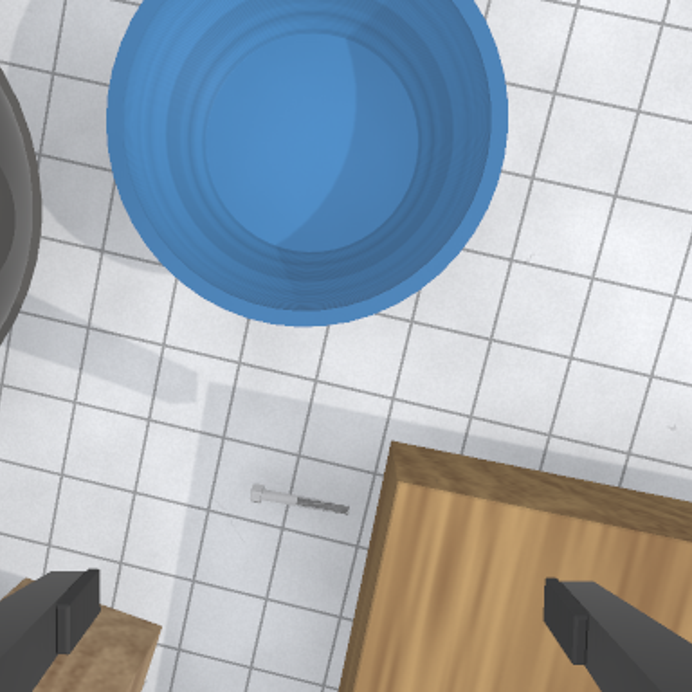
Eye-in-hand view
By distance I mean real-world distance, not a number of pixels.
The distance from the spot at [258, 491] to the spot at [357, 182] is 87 mm.
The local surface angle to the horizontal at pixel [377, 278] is 59°.
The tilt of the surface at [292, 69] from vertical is 90°.
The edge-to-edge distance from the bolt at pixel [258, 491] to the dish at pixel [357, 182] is 52 mm.
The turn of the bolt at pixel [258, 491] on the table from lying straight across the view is 10°.
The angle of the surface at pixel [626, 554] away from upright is 90°.
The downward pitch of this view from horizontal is 84°.
